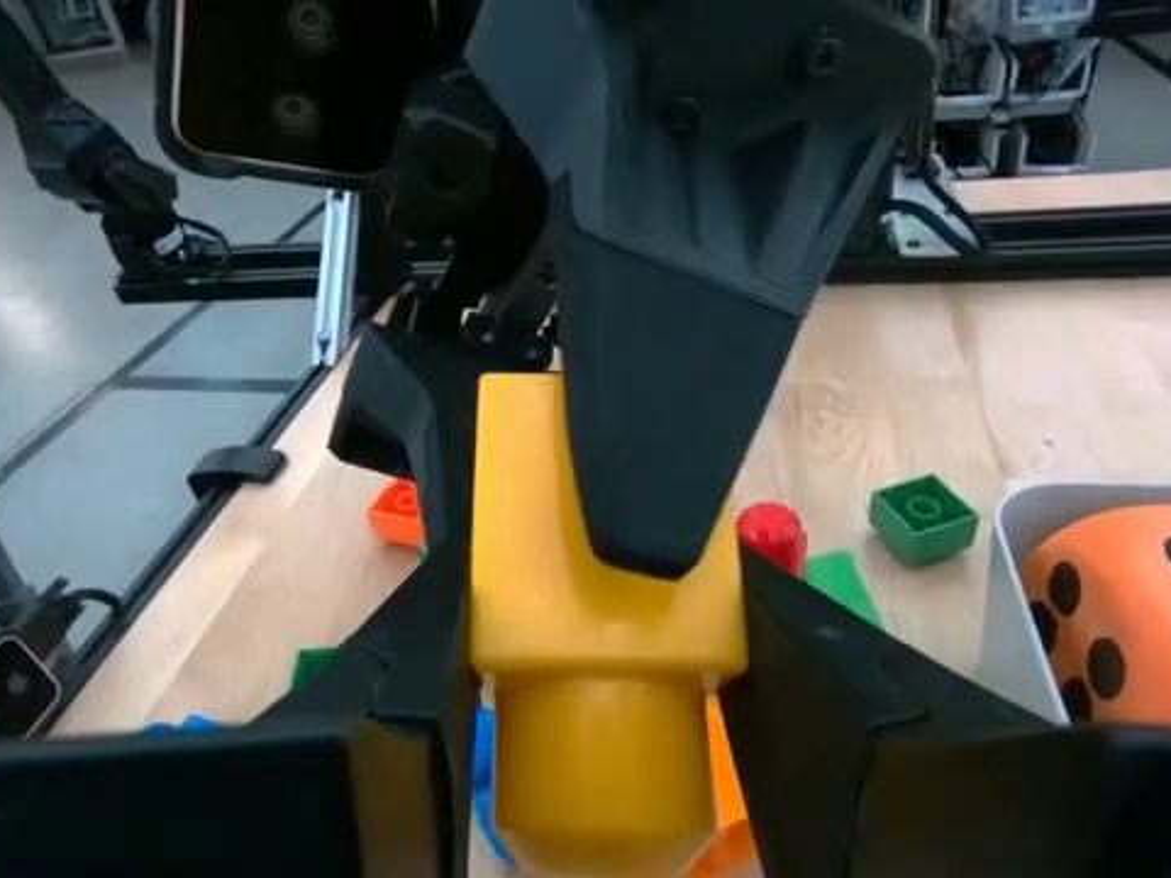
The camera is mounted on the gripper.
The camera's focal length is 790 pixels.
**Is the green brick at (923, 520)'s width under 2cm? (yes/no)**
no

